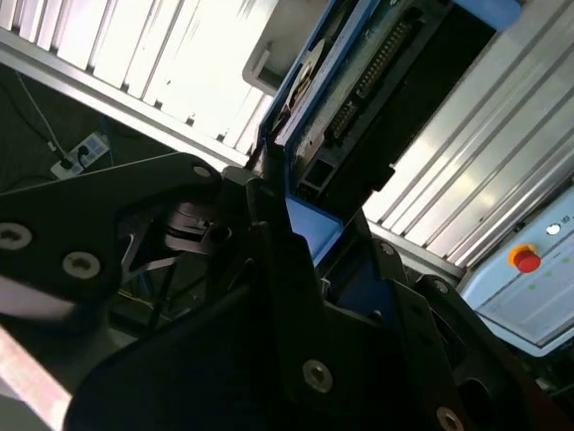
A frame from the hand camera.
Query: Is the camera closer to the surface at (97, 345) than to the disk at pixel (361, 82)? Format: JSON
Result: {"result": true}
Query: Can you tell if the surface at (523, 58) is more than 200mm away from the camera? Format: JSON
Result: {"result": true}
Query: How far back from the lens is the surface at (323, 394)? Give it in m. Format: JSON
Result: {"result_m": 0.062}
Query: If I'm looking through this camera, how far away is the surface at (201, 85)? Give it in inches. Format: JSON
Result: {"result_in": 17.3}
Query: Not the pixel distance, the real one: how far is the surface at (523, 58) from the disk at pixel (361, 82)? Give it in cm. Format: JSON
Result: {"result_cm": 41.5}
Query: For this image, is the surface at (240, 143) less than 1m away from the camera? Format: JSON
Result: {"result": true}
